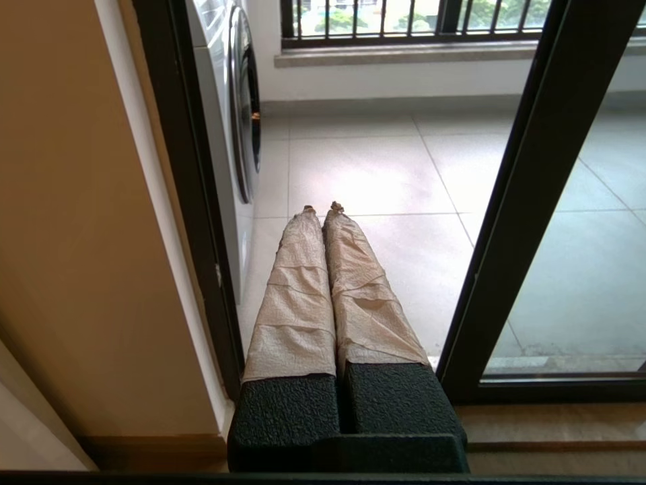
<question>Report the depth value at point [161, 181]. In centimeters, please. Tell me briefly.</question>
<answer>From the lens, point [161, 181] is about 56.1 cm away.</answer>
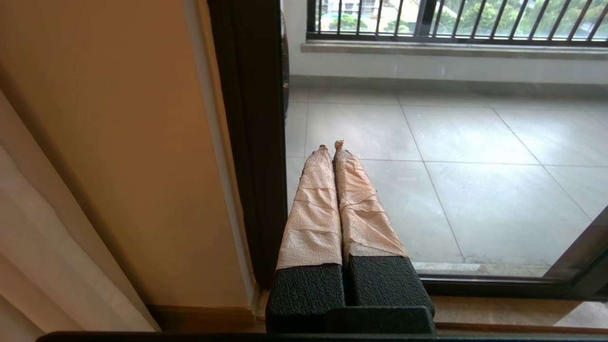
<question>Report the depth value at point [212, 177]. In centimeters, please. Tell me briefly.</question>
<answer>From the lens, point [212, 177] is about 57.8 cm away.</answer>
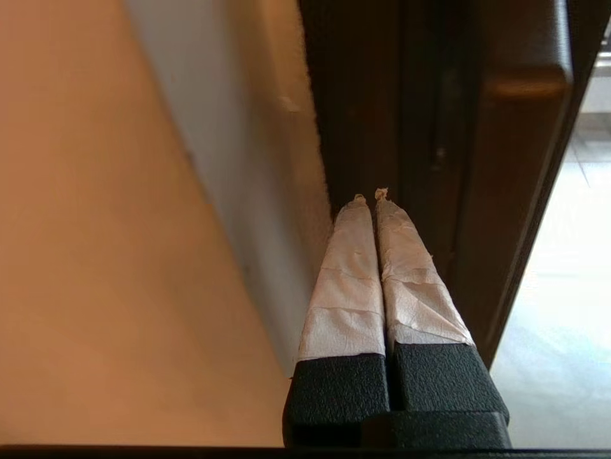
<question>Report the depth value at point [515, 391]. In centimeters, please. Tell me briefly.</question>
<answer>From the lens, point [515, 391] is about 100.3 cm away.</answer>
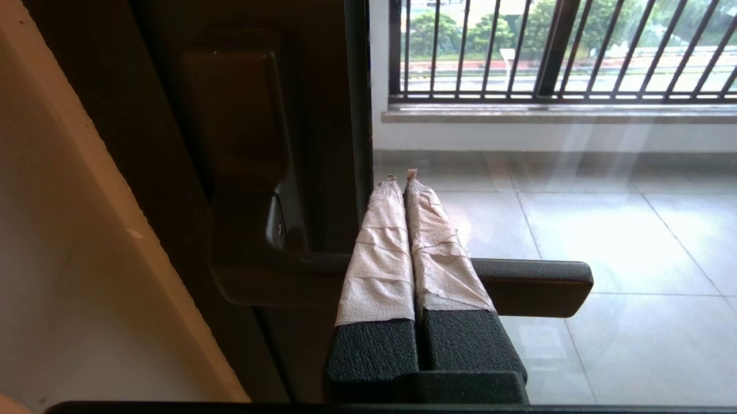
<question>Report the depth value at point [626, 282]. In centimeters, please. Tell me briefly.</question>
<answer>From the lens, point [626, 282] is about 135.4 cm away.</answer>
